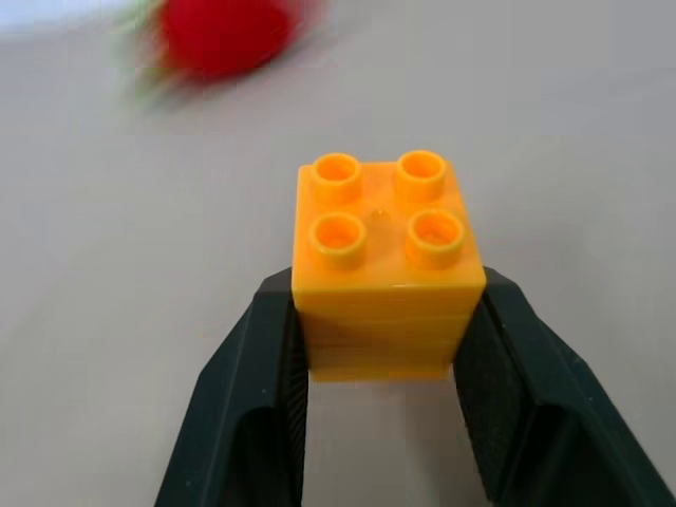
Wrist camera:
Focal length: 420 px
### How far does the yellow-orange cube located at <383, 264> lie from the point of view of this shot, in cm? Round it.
7 cm

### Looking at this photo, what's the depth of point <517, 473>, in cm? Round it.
6 cm

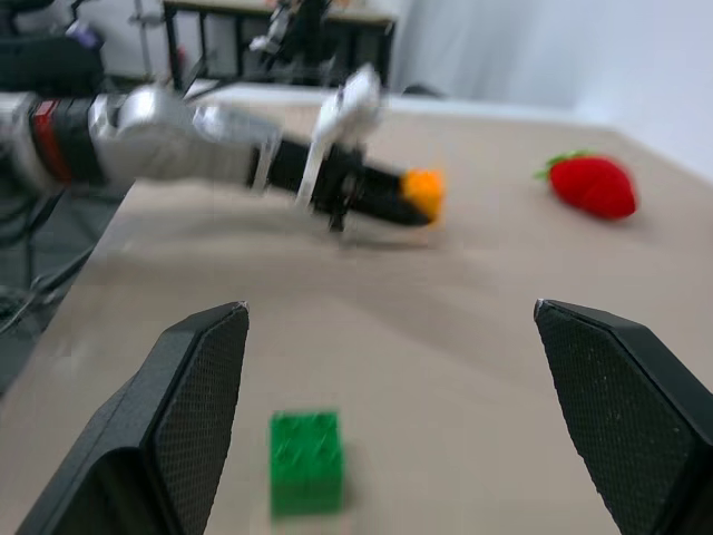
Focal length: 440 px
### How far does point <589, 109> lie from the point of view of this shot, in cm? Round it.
85 cm

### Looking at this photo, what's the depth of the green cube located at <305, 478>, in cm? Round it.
18 cm

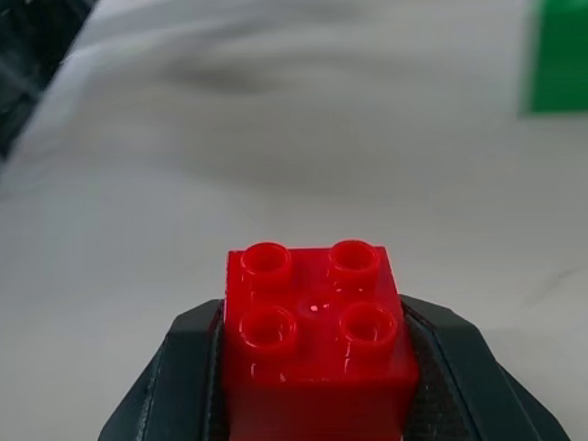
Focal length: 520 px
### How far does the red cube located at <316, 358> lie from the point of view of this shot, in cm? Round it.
8 cm

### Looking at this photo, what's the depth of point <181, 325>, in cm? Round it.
8 cm

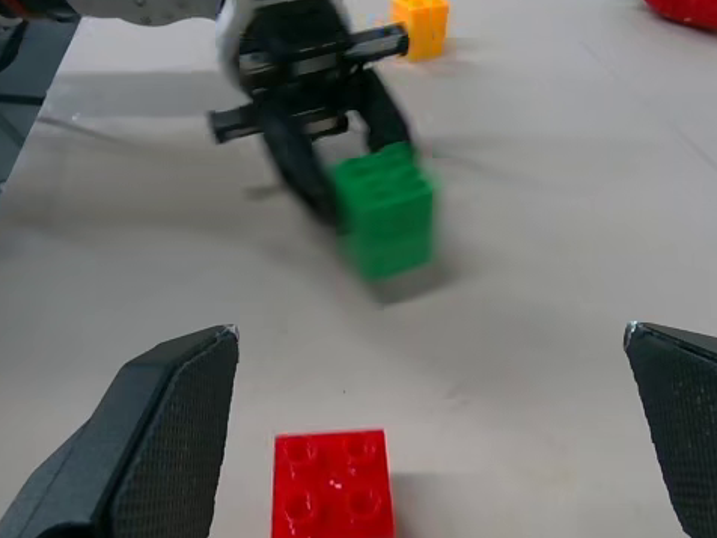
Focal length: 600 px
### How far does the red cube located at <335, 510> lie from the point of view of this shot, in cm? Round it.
15 cm

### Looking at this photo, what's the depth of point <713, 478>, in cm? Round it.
8 cm

